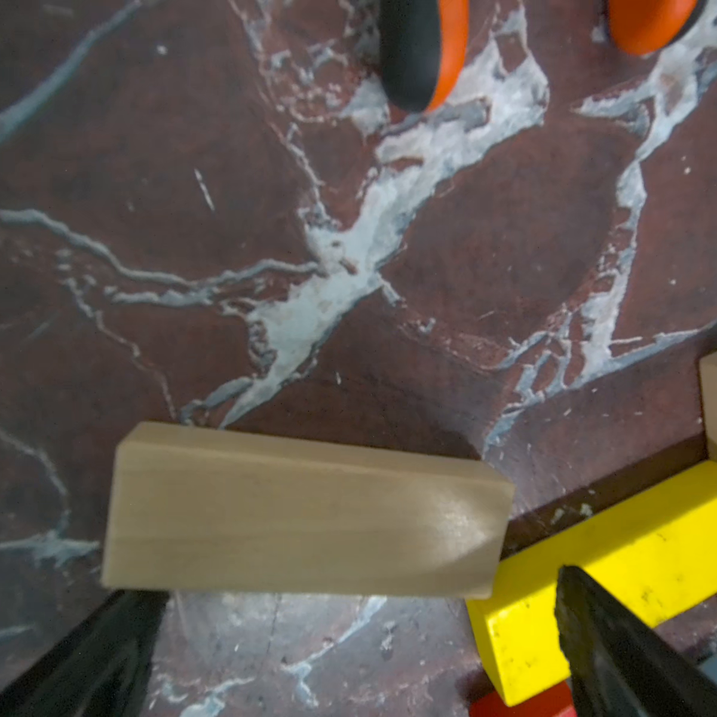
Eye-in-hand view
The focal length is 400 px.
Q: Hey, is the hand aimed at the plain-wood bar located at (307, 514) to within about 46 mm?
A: Yes.
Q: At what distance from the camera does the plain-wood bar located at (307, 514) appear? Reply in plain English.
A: That's 89 mm.
